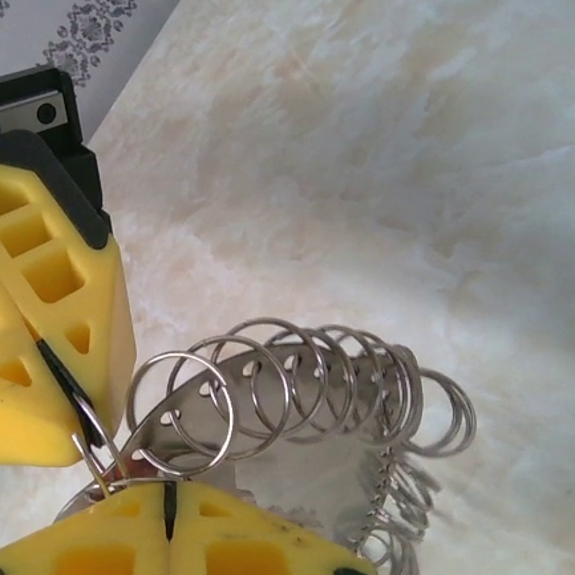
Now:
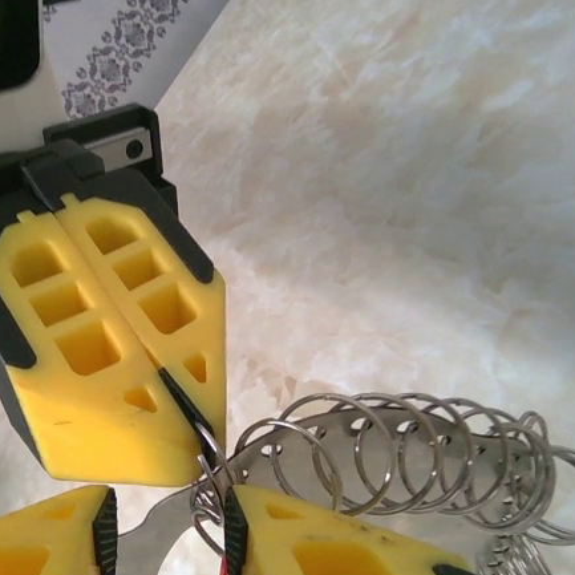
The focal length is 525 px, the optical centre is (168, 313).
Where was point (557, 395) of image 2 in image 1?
[507, 353]
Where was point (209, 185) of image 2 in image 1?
[167, 173]
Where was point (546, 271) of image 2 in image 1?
[494, 232]
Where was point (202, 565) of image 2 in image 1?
hidden
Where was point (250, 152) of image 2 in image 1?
[206, 137]
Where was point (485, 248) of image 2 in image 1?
[435, 214]
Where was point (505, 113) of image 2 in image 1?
[450, 81]
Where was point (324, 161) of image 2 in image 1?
[278, 141]
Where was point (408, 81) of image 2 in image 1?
[357, 57]
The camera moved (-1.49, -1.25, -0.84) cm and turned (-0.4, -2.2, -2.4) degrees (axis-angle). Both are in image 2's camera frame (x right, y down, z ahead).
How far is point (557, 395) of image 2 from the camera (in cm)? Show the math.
Same point in image 1: (507, 353)
Lens distortion: small
Corrected for the turn = (507, 353) rotated by (0.4, 2.2, 2.4) degrees = (534, 365)
Parallax in y = 365 − 395 = -30 px
Pixels from centre = 365 − 313 = 52 px
Depth = (focal length × move down − pixels from centre × move ahead) / parallax = (525 × (-1.25) − 52 × (-0.84)) / (-30) = (-656.25 − (-43.68)) / (-30) = -612.57 / (-30) = 20.4 cm
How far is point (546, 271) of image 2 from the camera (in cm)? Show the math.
Same point in image 1: (494, 232)
Lens distortion: small
Corrected for the turn = (494, 232) rotated by (0.4, 2.2, 2.4) degrees = (526, 241)
Parallax in y = 241 − 271 = -30 px
Pixels from centre = 241 − 313 = -72 px
Depth = (focal length × move down − pixels from centre × move ahead) / parallax = (525 × (-1.25) − (-72) × (-0.84)) / (-30) = (-656.25 − 60.48) / (-30) = -716.73 / (-30) = 23.9 cm
